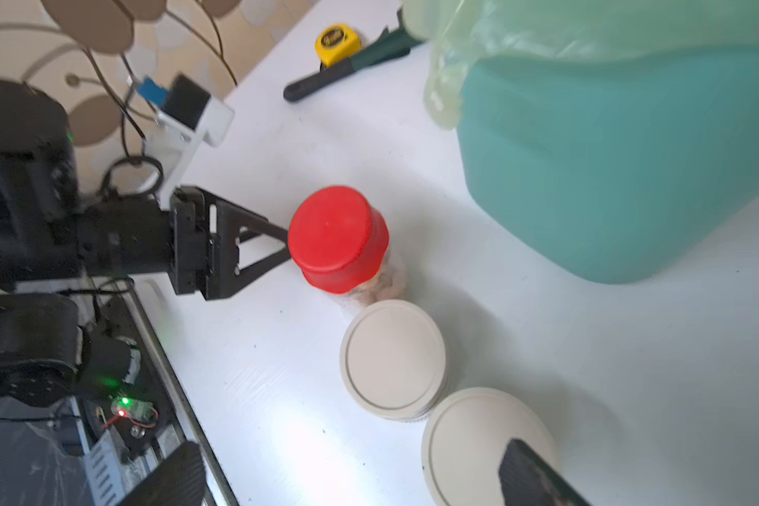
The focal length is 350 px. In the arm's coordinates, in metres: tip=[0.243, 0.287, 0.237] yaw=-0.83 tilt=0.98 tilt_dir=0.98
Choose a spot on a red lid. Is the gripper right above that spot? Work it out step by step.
Red lid: pixel (336, 234)
Where the gripper would land: (429, 458)
Gap right in the picture: about -0.040 m
Gap up in the picture: about 0.127 m
Picture right, in the arm's axes = (cos(yaw), sin(yaw)) = (cos(-0.83), sin(-0.83)) = (0.675, -0.738)
Picture up, in the arm's axes = (-sin(yaw), cos(yaw)) = (0.738, 0.675)
Move = gap right * picture right + gap up * picture up = -0.040 * (0.675, -0.738) + 0.127 * (0.738, 0.675) = (0.067, 0.115) m
New position = tip + move = (0.243, 0.287) + (0.067, 0.115) = (0.310, 0.402) m
Length of the move = sqrt(0.067^2 + 0.115^2) = 0.133 m
Lined up (within 0.02 m)? 0.133 >= 0.02, so no
